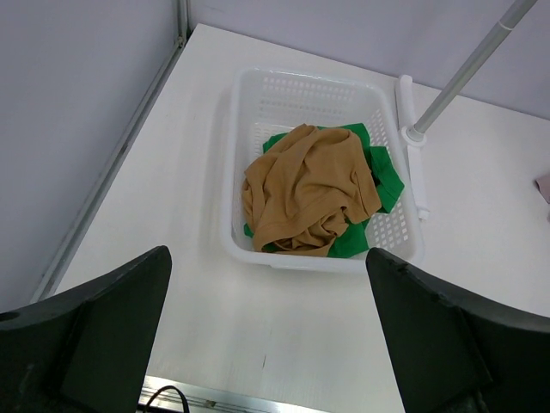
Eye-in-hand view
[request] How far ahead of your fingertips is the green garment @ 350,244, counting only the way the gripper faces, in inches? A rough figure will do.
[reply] About 8 inches
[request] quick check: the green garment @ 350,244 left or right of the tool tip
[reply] Right
